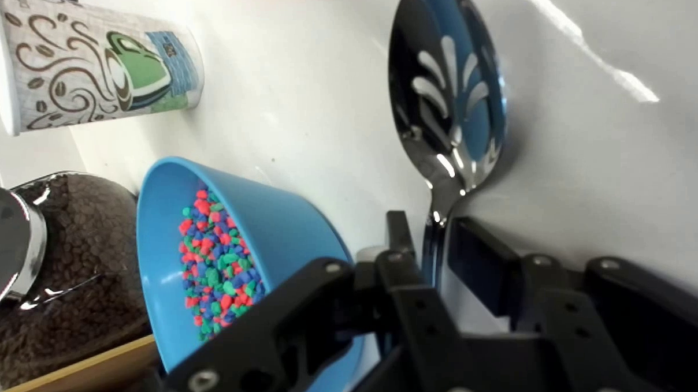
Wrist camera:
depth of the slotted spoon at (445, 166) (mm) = 159
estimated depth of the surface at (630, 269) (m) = 0.120
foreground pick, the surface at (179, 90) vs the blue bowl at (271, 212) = blue bowl at (271, 212)
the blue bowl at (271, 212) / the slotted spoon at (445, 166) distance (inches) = 3.2
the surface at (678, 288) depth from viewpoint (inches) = 4.4
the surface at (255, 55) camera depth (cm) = 25.9
